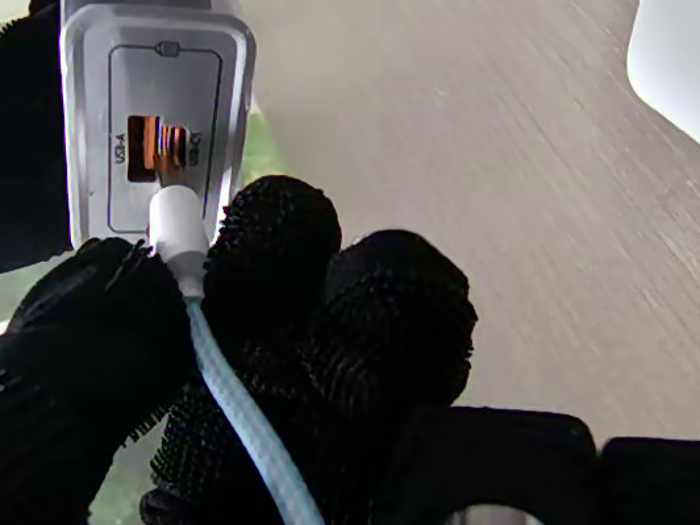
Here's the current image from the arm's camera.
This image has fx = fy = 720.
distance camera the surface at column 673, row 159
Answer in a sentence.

The camera sees the surface at column 673, row 159 at a depth of 18.6 cm.

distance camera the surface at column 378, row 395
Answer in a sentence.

The camera sees the surface at column 378, row 395 at a depth of 8.6 cm.

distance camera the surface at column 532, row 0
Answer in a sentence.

The camera sees the surface at column 532, row 0 at a depth of 22.6 cm.

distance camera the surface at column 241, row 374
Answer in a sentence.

The camera sees the surface at column 241, row 374 at a depth of 9.7 cm.

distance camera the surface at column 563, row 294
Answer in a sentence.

The camera sees the surface at column 563, row 294 at a depth of 25.6 cm.

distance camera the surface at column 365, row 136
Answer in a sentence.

The camera sees the surface at column 365, row 136 at a depth of 41.7 cm.

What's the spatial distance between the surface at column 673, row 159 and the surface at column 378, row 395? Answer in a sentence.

The real-world distance between the surface at column 673, row 159 and the surface at column 378, row 395 is approximately 13.4 cm.

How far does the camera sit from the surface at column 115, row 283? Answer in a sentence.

In this image, the depth of the surface at column 115, row 283 is roughly 8.5 cm.

